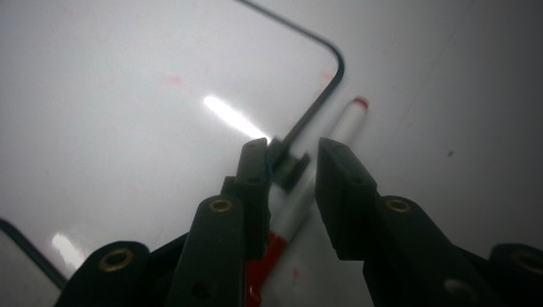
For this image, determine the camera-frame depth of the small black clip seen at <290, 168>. About 0.122 meters.
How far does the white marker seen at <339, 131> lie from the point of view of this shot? The camera is 0.134 meters from the white marker seen at <339, 131>.
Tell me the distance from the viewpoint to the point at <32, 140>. Around 0.124 meters.
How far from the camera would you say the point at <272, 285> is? Approximately 0.105 meters.
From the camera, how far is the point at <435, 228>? Somewhere near 0.063 meters.
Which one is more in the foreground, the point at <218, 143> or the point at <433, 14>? The closer one is the point at <218, 143>.
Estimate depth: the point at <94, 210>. 0.112 meters or so.
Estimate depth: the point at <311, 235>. Depth: 0.113 meters.
